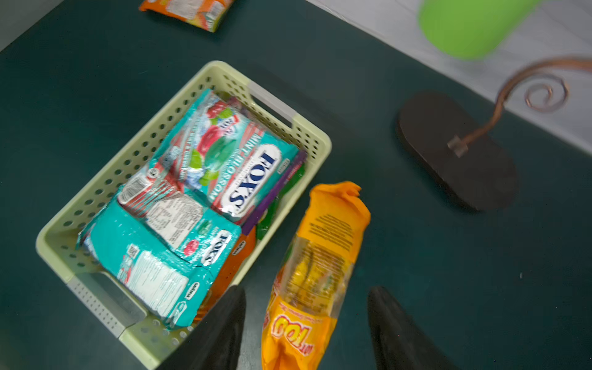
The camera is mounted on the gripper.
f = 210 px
Operator: Is the closest approach of the TCP's axis to the purple packet at column 272, row 195 within 4.5 cm? Answer yes or no.
Robot: No
Operator: which one closer to gripper, the basket at column 57, row 237 or the yellow packet at column 323, row 244?
Robot: The yellow packet
